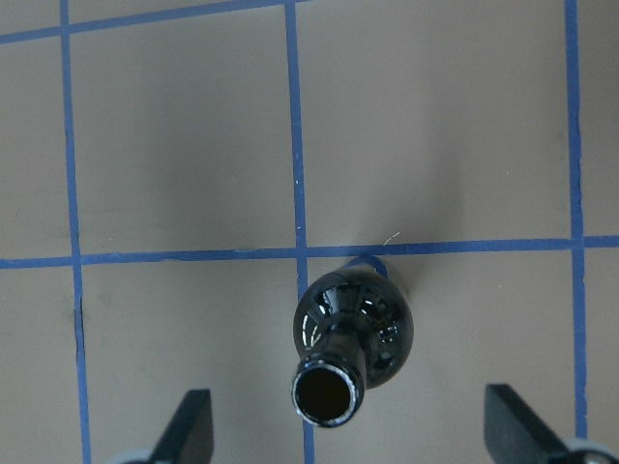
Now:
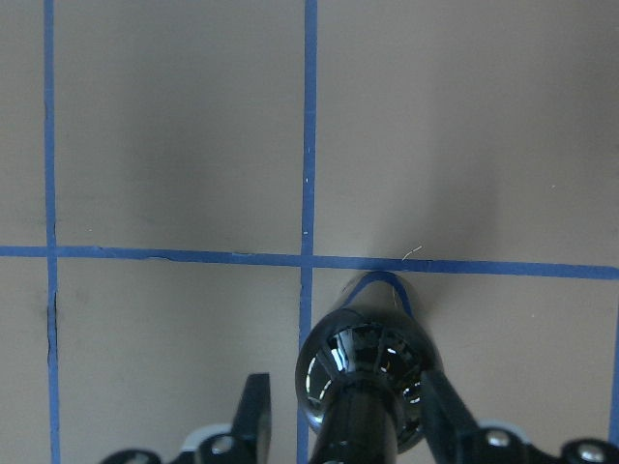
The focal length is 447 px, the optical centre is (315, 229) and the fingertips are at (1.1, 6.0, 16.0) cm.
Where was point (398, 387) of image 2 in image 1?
[374, 327]
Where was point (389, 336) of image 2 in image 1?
[367, 291]
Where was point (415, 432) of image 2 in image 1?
[389, 366]
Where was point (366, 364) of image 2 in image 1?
[348, 312]
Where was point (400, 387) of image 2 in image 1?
[376, 328]
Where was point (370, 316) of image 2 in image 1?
[351, 276]
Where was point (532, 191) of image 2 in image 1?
[490, 178]
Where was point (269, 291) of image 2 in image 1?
[270, 281]
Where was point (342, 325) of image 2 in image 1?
[328, 285]
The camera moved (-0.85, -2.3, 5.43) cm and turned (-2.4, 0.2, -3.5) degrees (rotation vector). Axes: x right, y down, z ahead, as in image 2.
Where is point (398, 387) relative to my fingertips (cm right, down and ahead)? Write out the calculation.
In image 1: (374, 327)
Lens distortion: small
Corrected for the turn = (374, 327) rotated by (2.4, -0.2, 3.5) degrees = (366, 311)
Disparity in y = 311 − 387 = -76 px
Pixels from centre = 311 − 229 = 82 px
Depth = (focal length × move down − pixels from centre × move ahead) / disparity = (447 × (-2.3) − 82 × 5.43) / (-76) = (-1028.1 − 445.26) / (-76) = -1473.36 / (-76) = 19.4 cm
Right of the camera = (x − centre x) × depth / focal length = (398 − 315) × 19.4 / 447 = 3.6 cm
Down from the camera = (y − centre y) × depth / focal length = (387 − 229) × 19.4 / 447 = 6.9 cm
Offset = (right, down, depth) − fingertips = (3.6, 6.9, 19.4) − (1.1, 6.0, 16.0) = (2.5, 0.9, 3.4) cm
Between the fingers? no
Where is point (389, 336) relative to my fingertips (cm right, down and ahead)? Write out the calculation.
In image 1: (367, 291)
Lens distortion: small
Corrected for the turn = (367, 291) rotated by (2.4, -0.2, 3.5) degrees = (362, 275)
Disparity in y = 275 − 336 = -61 px
Pixels from centre = 275 − 229 = 46 px
Depth = (focal length × move down − pixels from centre × move ahead) / disparity = (447 × (-2.3) − 46 × 5.43) / (-61) = (-1028.1 − 249.78) / (-61) = -1277.88 / (-61) = 20.9 cm
Right of the camera = (x − centre x) × depth / focal length = (389 − 315) × 20.9 / 447 = 3.5 cm
Down from the camera = (y − centre y) × depth / focal length = (336 − 229) × 20.9 / 447 = 5.0 cm
Offset = (right, down, depth) − fingertips = (3.5, 5.0, 20.9) − (1.1, 6.0, 16.0) = (2.4, -1.0, 4.9) cm
Between the fingers? no
